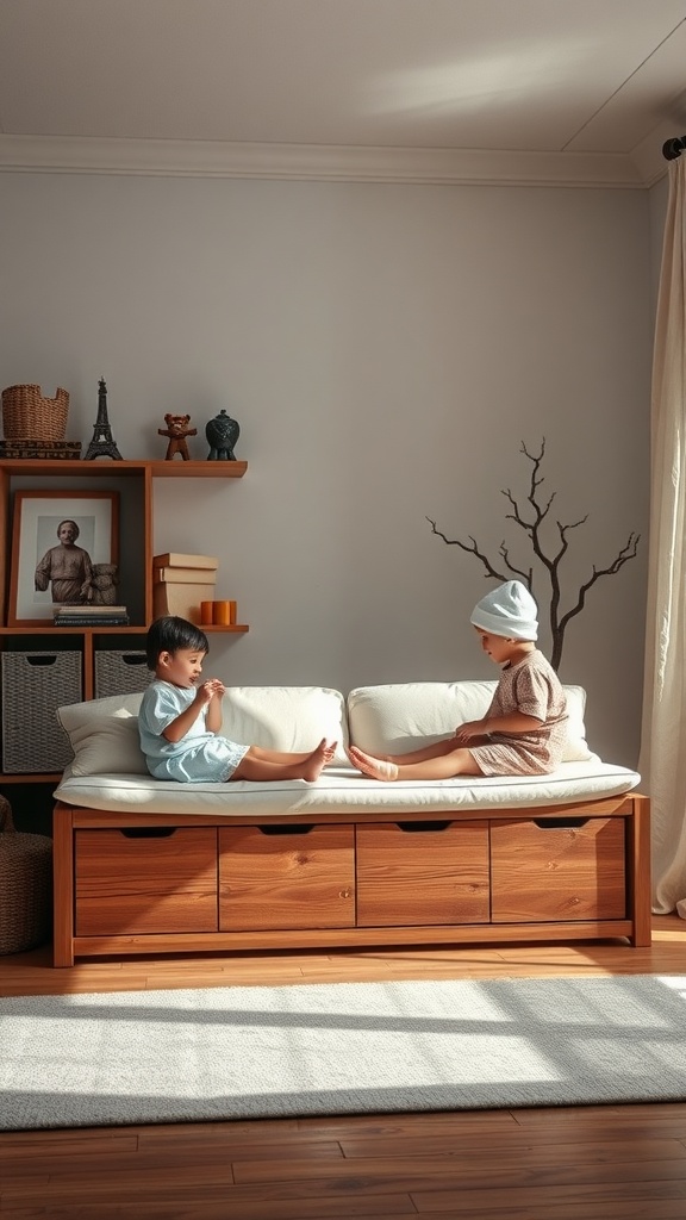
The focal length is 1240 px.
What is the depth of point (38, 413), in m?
4.082
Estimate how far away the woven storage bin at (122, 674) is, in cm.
412.1
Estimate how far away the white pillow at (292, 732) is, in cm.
376.6
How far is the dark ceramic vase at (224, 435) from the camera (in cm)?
424.2
